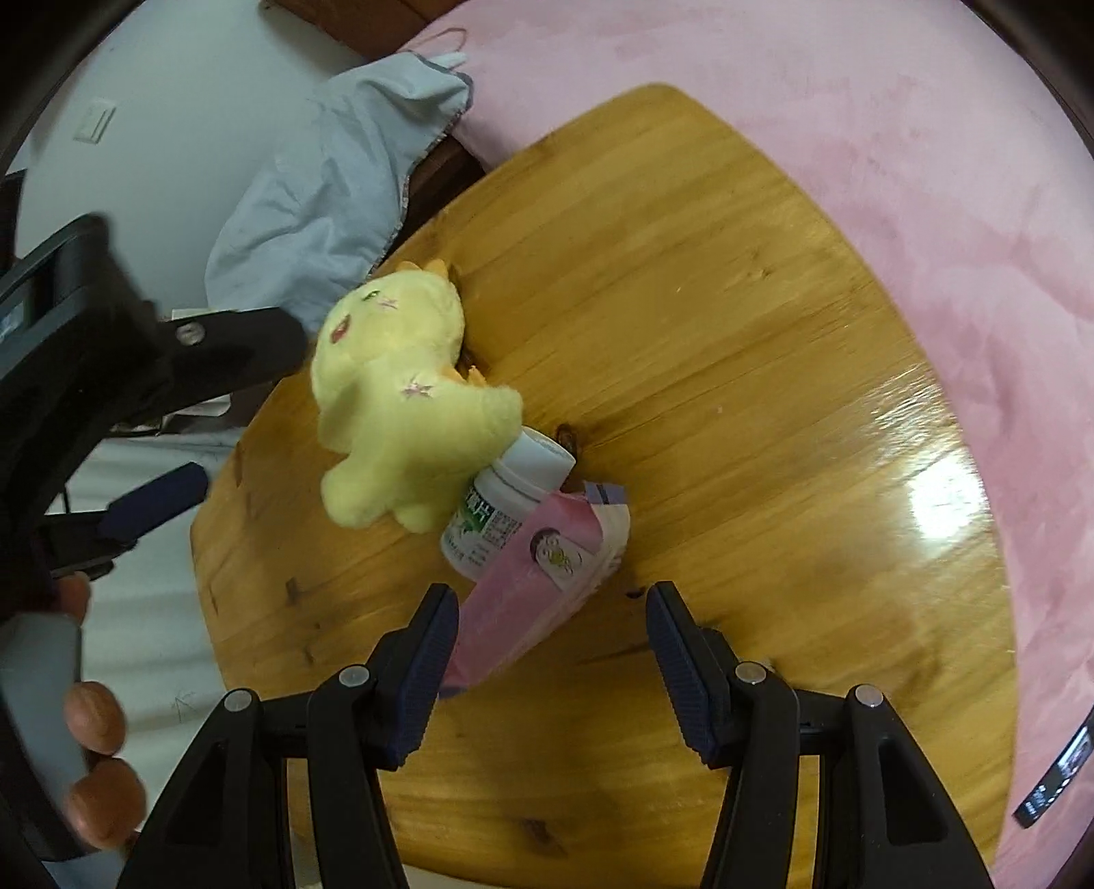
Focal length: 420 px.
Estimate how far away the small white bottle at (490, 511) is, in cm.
14.8
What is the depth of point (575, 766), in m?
0.155
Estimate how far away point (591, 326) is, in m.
0.158
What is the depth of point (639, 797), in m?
0.141
